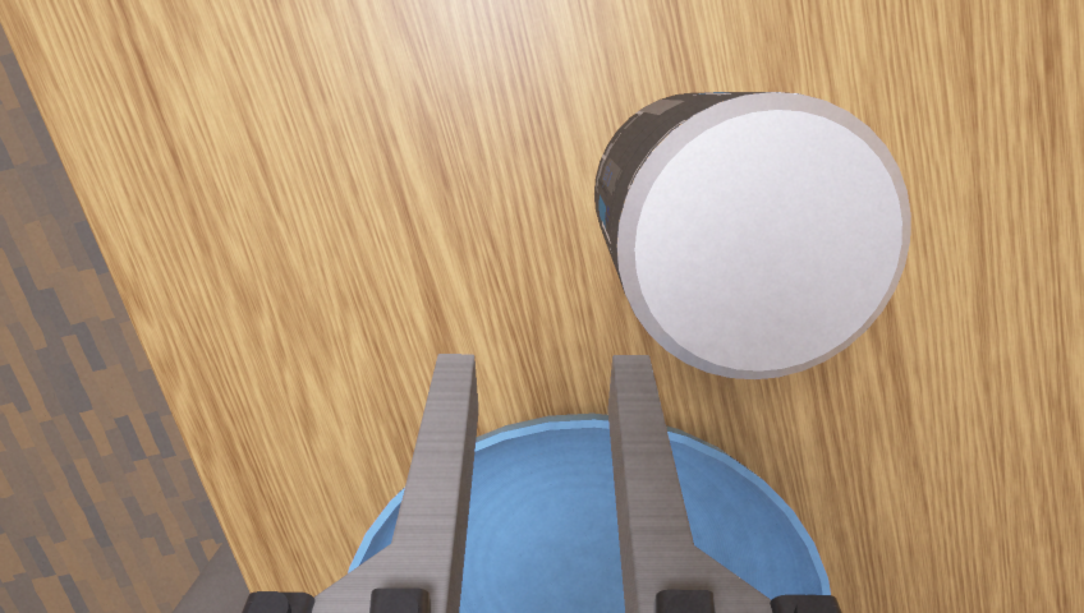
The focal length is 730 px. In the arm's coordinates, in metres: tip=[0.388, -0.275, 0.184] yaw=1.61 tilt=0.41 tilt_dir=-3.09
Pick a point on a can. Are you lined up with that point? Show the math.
Can: at (752, 227)
Where the gripper would land: (547, 219)
Offset right in the image ≈ 0.051 m
Offset up in the image ≈ 0.016 m
Image right, in the arm's axes = (cos(yaw), sin(yaw)) = (cos(1.61), sin(1.61)) = (-0.039, 0.999)
Image up, in the arm's axes = (-sin(yaw), cos(yaw)) = (-0.999, -0.039)
Move = offset right · image right + offset up · image up = 0.051 · (-0.039, 0.999) + 0.016 · (-0.999, -0.039) = (-0.018, 0.050) m
Target = tip + move = (0.388, -0.275) + (-0.018, 0.050) = (0.370, -0.225) m
Distance to move = √((-0.018)² + 0.050²) = 0.053 m
Lined up (within 0.02 m)? 0.053 ≥ 0.02, so no
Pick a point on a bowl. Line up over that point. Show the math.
Bowl: at (570, 521)
Where the gripper would land: (547, 219)
Offset right in the image ≈ 0.011 m
Offset up in the image ≈ -0.136 m
Image right, in the arm's axes = (cos(yaw), sin(yaw)) = (cos(1.61), sin(1.61)) = (-0.039, 0.999)
Image up, in the arm's axes = (-sin(yaw), cos(yaw)) = (-0.999, -0.039)
Move = offset right · image right + offset up · image up = 0.011 · (-0.039, 0.999) + (-0.136) · (-0.999, -0.039) = (0.135, 0.016) m
Target = tip + move = (0.388, -0.275) + (0.135, 0.016) = (0.523, -0.259) m
Distance to move = √(0.135² + 0.016²) = 0.136 m
Already lined up (within 0.02 m)? 0.136 ≥ 0.02, so no
